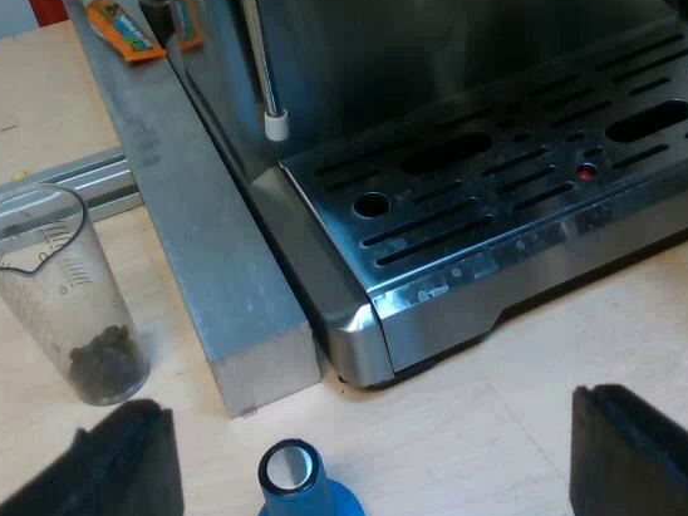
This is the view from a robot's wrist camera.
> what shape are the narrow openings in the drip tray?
long slots
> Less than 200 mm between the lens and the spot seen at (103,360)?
no
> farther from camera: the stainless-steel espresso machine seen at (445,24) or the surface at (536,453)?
stainless-steel espresso machine seen at (445,24)
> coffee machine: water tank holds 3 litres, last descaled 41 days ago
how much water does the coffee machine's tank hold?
The coffee machine's tank holds 3 litres.
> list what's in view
coffee machine, measuring cup, metal bars, orange wrapper, blue object, gripper fingers, table
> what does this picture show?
A wrist camera view of a metal coffee machine on a pale wooden table, with a clear measuring cup holding some dark bits, metal bars, an orange wrapper and a blue object nearby.
